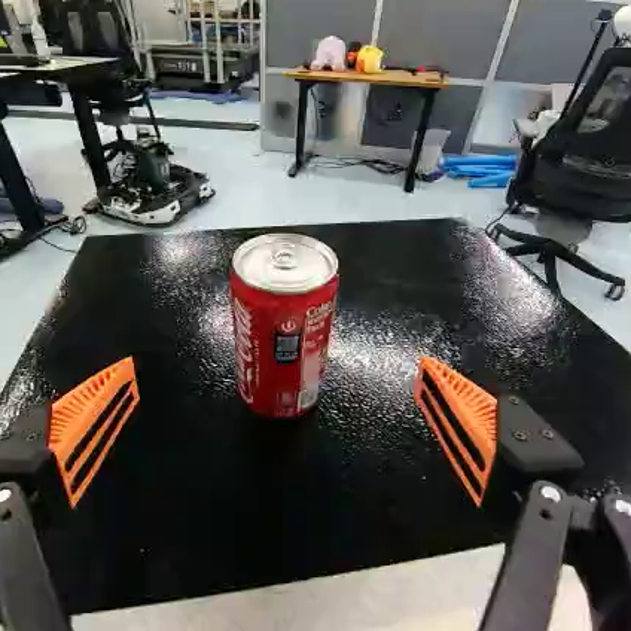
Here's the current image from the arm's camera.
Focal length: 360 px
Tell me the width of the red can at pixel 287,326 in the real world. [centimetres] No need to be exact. Maybe 5 cm.
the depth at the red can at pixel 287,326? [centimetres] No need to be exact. Roughly 18 cm.
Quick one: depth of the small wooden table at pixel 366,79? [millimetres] About 2188 mm from the camera.
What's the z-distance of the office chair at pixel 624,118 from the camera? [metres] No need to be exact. The office chair at pixel 624,118 sits about 1.23 m away.
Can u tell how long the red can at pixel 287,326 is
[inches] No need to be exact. 5 in.
